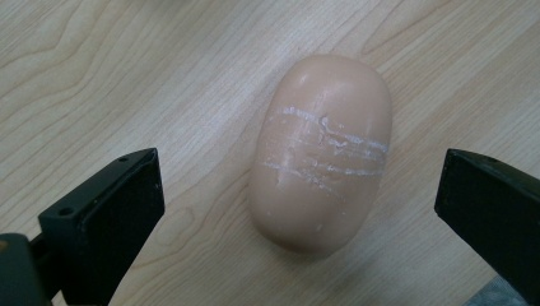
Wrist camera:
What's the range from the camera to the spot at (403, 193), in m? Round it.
0.14
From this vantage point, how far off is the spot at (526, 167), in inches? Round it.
5
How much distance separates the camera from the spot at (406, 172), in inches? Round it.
6
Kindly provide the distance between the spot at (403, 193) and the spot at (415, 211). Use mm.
11
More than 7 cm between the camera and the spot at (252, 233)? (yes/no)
Yes
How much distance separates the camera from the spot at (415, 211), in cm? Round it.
14
